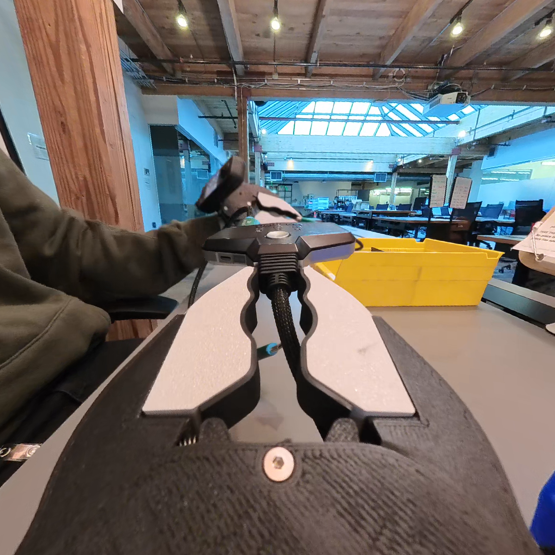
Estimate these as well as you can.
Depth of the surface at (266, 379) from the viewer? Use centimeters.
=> approx. 25.7 centimeters
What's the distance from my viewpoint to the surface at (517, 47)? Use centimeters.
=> approx. 423.2 centimeters
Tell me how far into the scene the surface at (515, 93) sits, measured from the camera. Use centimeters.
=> approx. 492.4 centimeters
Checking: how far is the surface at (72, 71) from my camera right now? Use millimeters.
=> approx. 717 millimeters
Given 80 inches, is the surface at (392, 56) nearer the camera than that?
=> nope
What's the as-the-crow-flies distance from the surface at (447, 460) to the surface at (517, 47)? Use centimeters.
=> approx. 677.3 centimeters
